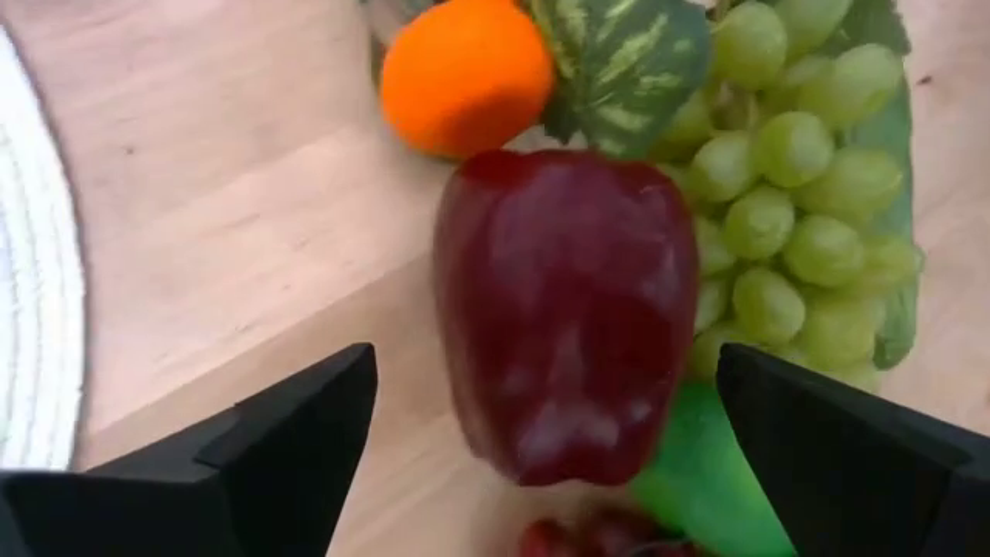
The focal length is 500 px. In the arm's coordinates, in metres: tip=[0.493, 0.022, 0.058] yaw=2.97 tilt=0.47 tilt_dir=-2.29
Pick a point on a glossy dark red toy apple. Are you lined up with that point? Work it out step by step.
Glossy dark red toy apple: at (565, 256)
Where the gripper would land: (545, 370)
Error right in the picture ≈ 0.001 m
Error up in the picture ≈ 0.024 m
Picture right, in the arm's axes = (cos(yaw), sin(yaw)) = (cos(2.97), sin(2.97)) = (-0.985, 0.171)
Picture up, in the arm's axes = (-sin(yaw), cos(yaw)) = (-0.171, -0.985)
Move = error right × picture right + error up × picture up = 0.001 × (-0.985, 0.171) + 0.024 × (-0.171, -0.985) = (-0.005, -0.023) m
Target = tip + move = (0.493, 0.022) + (-0.005, -0.023) = (0.488, -0.001) m
Length of the move = √((-0.005)² + (-0.023)²) = 0.024 m
Lined up (within 0.02 m)? 0.024 ≥ 0.02, so no
